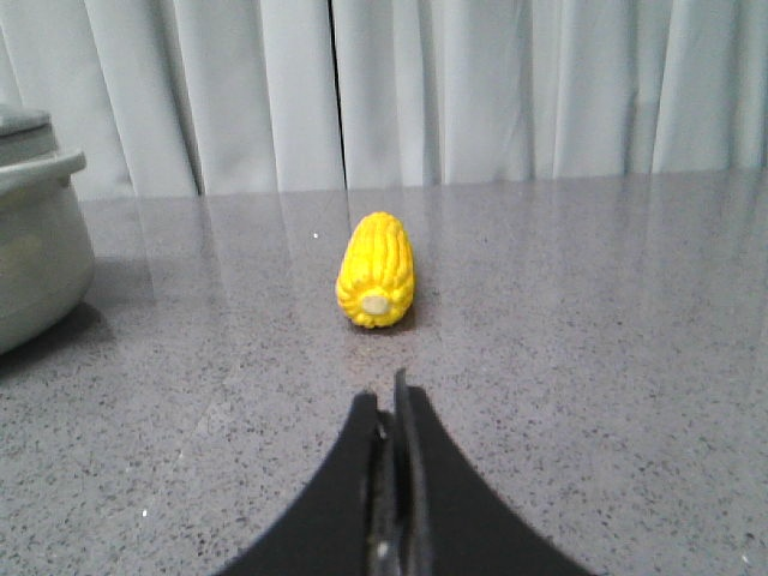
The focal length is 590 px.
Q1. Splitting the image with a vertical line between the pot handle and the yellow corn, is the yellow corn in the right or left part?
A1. Right

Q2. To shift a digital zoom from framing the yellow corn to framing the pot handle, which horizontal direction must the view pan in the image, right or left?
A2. Left

